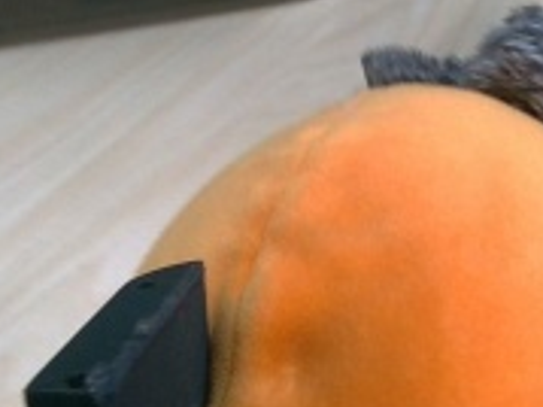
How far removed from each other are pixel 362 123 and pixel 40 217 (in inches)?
6.29

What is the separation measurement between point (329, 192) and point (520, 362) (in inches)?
1.42

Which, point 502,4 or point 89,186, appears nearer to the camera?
point 89,186

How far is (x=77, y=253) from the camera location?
0.222 meters

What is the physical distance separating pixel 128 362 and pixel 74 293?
0.489 ft

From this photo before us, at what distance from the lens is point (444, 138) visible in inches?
3.81

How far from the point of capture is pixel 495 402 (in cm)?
7.9

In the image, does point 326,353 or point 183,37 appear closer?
point 326,353

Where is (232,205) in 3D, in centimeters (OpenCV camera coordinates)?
(-0.6, 0.0, 11.1)

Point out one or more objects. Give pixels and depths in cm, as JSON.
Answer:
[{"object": "ball", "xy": [441, 381], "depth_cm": 8.0}]

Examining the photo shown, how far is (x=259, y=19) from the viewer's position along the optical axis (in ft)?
1.050

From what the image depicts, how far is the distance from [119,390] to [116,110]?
0.218 metres

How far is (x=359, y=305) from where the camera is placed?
0.088 meters

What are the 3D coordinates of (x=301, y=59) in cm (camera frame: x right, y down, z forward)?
(1.5, -6.3, 29.9)

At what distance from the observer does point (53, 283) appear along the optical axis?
0.213 metres

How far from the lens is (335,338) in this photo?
88mm

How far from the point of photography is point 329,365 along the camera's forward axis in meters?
0.087

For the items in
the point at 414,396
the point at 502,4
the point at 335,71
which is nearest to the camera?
the point at 414,396
